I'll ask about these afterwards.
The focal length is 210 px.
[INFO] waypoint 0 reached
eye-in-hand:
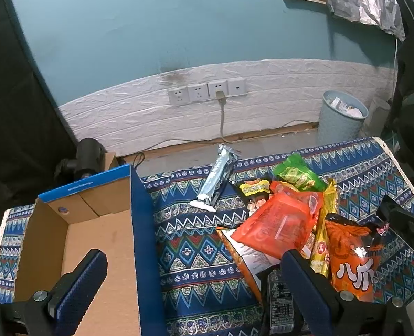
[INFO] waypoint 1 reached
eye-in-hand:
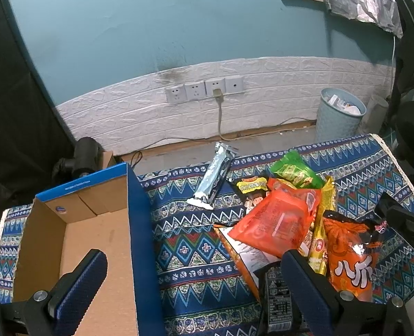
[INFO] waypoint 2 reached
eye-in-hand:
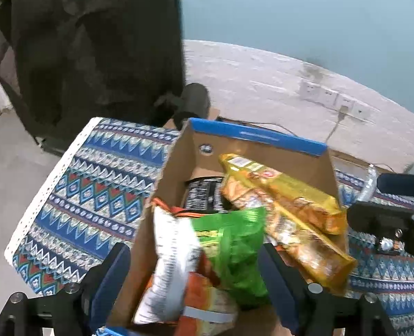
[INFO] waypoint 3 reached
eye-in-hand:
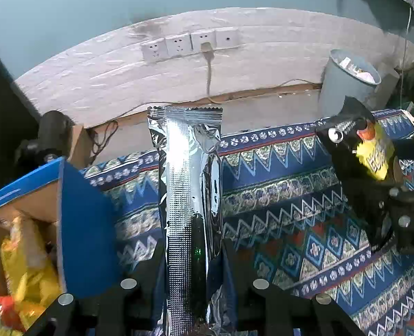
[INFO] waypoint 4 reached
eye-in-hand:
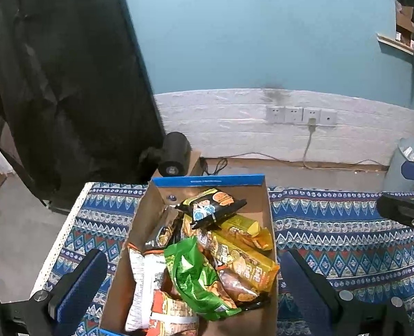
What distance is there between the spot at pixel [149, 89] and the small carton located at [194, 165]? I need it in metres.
~0.419 metres
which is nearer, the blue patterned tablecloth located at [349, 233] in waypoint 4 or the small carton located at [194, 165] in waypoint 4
The blue patterned tablecloth
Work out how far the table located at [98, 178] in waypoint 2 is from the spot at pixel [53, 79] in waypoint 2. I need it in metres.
~0.316 metres
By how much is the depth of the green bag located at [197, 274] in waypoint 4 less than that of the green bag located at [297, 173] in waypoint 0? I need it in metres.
0.104 metres
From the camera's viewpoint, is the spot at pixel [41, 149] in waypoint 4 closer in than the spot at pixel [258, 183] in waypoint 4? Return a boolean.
False
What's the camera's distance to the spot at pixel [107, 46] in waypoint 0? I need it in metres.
~0.644 metres
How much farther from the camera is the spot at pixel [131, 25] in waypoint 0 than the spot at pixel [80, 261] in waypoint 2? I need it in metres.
0.337 metres
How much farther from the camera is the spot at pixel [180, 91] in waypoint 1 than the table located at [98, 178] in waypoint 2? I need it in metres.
0.480 metres
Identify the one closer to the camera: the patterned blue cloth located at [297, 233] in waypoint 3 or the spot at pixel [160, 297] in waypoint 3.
The spot at pixel [160, 297] in waypoint 3
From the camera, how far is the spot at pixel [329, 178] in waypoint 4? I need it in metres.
~0.956 metres
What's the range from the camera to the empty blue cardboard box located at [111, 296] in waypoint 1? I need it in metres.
~0.282 metres
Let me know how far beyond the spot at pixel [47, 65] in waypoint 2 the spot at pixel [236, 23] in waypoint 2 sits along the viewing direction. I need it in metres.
~0.285 metres
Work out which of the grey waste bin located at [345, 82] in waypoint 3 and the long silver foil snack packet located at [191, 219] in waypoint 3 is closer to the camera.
The long silver foil snack packet
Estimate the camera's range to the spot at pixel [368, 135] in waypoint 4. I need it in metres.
~0.824 metres
